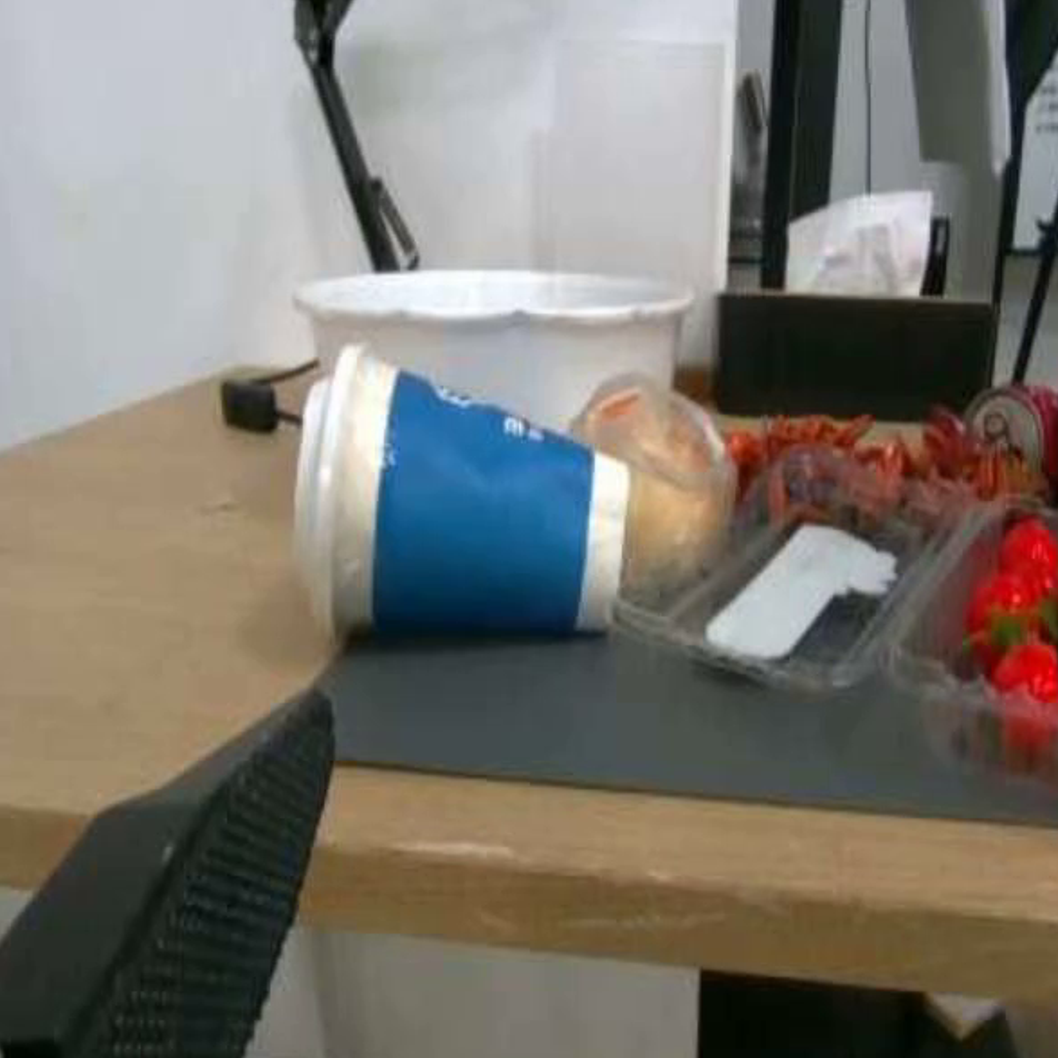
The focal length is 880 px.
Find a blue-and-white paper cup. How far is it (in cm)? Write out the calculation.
Position in the image: (446, 518)
Endpoints: (296, 490), (628, 490)
Apparent size = 628 - 296 = 332 px
Real size ≈ 11.9 cm
Distance = focal length × real size / apparent size = 880 × 11.9 / 332 = 31.5 cm
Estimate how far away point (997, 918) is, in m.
0.22
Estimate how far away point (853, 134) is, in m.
2.26
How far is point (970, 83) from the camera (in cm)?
123.1
